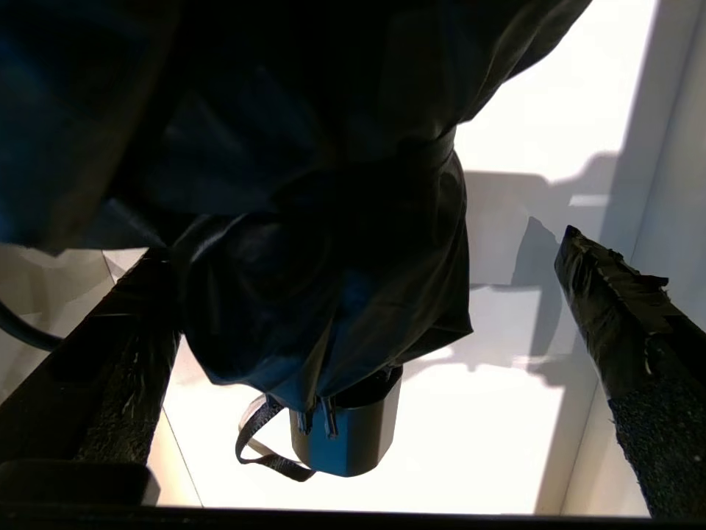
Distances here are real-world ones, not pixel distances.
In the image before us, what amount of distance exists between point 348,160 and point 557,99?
78 mm

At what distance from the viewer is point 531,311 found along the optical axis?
168mm

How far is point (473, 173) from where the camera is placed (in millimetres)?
143

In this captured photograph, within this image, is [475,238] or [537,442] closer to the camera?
[475,238]

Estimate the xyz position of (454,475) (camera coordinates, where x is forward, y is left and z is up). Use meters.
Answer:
(0.219, -0.046, -0.097)

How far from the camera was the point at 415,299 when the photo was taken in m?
0.111

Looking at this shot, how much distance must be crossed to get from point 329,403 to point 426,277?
5.4cm

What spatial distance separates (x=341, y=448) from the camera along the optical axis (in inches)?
6.17

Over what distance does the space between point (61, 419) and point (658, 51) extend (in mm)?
153

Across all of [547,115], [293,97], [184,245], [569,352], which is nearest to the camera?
[293,97]

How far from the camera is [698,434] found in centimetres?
7.5

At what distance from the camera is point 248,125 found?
7.2 centimetres

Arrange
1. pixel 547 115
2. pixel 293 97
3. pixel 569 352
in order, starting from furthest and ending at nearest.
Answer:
pixel 569 352 → pixel 547 115 → pixel 293 97

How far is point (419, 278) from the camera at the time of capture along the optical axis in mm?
106

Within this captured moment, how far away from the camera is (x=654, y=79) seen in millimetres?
125

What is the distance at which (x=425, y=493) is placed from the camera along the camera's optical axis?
8.97 inches

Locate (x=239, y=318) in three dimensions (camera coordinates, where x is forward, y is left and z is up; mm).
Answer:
(100, 24, -11)

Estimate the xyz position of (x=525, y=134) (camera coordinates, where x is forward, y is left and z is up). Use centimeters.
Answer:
(13.5, -4.8, 3.7)

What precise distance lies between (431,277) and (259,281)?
0.040 m

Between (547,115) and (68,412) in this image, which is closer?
(68,412)

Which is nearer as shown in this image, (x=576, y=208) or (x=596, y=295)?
(x=596, y=295)

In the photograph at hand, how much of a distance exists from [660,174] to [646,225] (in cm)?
1.7

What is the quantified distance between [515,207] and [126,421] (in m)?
0.120
